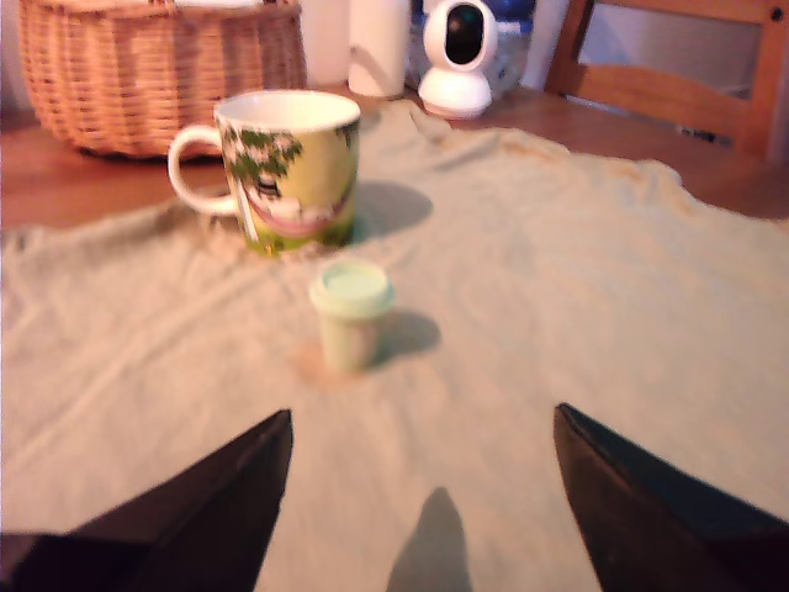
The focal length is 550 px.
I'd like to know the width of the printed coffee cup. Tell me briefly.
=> Around 10.6 centimeters, I'd say.
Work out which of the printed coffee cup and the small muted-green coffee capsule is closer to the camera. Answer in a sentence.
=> The small muted-green coffee capsule sits closer.
